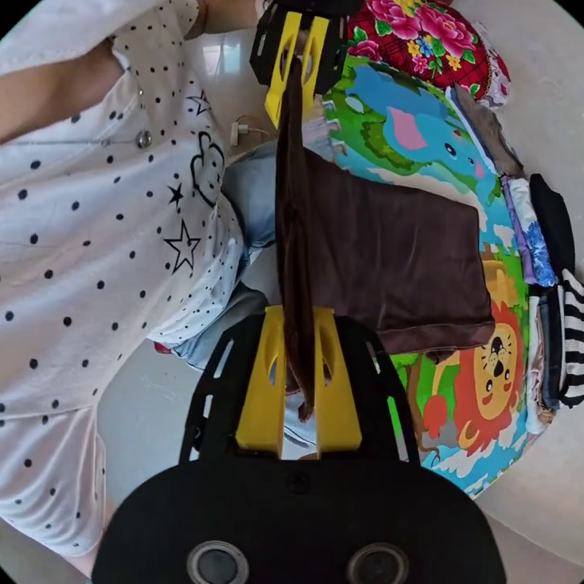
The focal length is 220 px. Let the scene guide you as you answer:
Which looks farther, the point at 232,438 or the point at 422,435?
the point at 422,435

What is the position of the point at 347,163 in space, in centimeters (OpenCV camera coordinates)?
(15.2, -36.7, 56.9)

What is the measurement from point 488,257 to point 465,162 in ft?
1.369

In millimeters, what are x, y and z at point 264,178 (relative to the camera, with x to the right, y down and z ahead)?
(-98, -399, 734)

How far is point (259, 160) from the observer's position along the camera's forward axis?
73.3cm

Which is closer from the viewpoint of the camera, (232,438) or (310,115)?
(232,438)

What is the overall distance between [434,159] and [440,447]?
3.125ft

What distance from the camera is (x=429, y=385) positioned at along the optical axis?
0.489 meters

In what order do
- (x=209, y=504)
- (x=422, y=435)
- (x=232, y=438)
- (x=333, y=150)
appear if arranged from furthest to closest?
(x=333, y=150) → (x=422, y=435) → (x=232, y=438) → (x=209, y=504)

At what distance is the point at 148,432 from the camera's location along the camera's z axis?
43.60 inches

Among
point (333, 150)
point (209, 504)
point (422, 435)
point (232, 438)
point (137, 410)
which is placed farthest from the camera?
point (137, 410)

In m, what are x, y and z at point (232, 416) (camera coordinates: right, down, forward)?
(-0.019, 0.039, 0.063)

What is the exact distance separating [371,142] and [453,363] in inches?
27.79

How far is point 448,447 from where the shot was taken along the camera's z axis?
1.510 ft

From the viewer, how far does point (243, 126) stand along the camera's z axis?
1349mm

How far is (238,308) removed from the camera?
2.199 ft

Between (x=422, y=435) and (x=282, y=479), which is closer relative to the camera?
(x=282, y=479)

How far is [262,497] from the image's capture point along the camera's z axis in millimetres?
38

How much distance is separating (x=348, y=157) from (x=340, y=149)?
3.2 cm

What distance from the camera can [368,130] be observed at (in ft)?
1.977

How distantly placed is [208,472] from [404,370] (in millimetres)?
553

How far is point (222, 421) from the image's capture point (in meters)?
0.061
